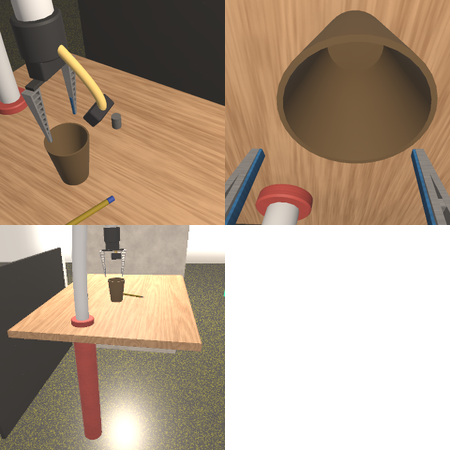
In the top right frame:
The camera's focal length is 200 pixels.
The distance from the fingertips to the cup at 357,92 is 86 millimetres.
